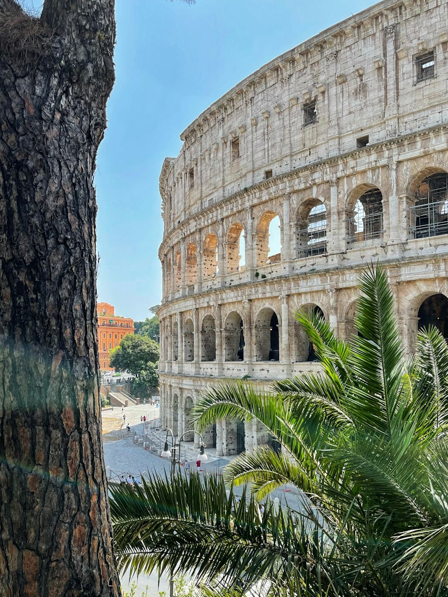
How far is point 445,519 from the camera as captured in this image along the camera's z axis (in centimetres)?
305

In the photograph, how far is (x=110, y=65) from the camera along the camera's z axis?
3323 millimetres

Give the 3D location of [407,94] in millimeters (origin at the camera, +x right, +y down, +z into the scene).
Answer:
(6487, -7198, 16607)

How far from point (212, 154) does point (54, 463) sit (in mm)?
23183

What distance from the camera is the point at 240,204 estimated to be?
2145 cm

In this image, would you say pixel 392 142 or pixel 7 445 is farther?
pixel 392 142

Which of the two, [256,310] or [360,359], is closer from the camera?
[360,359]

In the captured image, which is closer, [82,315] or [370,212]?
[82,315]

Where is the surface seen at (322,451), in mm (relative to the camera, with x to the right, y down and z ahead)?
(915, 1420, 4243)

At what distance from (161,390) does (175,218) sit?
422 inches

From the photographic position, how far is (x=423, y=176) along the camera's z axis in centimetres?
1645

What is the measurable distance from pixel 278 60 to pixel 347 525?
2024 cm

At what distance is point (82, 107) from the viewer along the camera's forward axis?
3164 millimetres

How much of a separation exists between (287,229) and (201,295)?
19.6 feet

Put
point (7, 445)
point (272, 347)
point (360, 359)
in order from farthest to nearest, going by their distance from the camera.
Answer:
point (272, 347) > point (360, 359) > point (7, 445)

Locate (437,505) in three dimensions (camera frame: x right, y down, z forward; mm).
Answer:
(1514, 1471, 3204)

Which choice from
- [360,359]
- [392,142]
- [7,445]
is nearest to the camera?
[7,445]

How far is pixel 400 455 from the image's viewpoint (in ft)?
11.6

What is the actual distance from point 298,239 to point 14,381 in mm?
17417

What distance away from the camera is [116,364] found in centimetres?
5608

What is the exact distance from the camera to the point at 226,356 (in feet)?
72.3

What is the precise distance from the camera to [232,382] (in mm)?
6066

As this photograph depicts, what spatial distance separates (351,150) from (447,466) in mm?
16006
